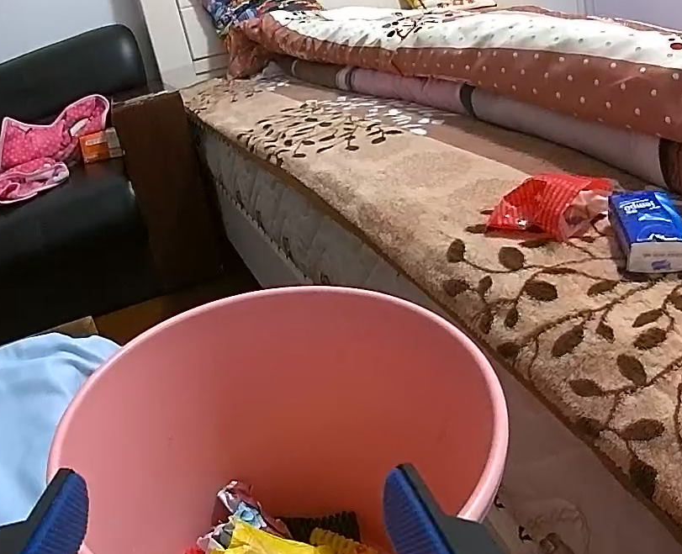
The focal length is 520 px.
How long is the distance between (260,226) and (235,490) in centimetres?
68.1

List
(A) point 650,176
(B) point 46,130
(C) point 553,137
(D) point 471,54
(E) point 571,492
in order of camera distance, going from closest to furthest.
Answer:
(E) point 571,492 → (A) point 650,176 → (C) point 553,137 → (D) point 471,54 → (B) point 46,130

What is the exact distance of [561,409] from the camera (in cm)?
29.5

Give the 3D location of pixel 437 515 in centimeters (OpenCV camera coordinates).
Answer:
(2.0, 4.5, 9.2)

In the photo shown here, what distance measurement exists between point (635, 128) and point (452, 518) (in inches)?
18.56

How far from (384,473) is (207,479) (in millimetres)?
131

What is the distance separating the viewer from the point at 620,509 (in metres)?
0.260

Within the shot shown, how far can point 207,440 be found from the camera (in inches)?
13.39

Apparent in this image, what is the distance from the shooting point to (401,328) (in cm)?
30.4

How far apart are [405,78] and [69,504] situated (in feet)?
2.860

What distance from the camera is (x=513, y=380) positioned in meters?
0.351

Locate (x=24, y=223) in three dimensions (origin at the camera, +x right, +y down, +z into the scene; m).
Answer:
(-0.794, -0.160, 1.142)

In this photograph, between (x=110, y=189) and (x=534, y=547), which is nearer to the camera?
(x=534, y=547)

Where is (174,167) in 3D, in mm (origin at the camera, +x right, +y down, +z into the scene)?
(-414, -287, 1255)

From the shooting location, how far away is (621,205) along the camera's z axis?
355mm

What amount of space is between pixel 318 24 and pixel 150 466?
3.752 ft

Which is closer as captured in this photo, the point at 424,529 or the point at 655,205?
the point at 424,529

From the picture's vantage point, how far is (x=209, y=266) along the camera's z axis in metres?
1.395

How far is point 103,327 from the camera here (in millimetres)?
1269

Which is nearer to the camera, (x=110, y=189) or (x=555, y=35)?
(x=555, y=35)

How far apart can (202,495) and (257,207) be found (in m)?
0.690

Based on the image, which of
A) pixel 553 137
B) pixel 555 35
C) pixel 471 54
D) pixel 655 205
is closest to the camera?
pixel 655 205

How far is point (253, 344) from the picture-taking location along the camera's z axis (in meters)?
0.331
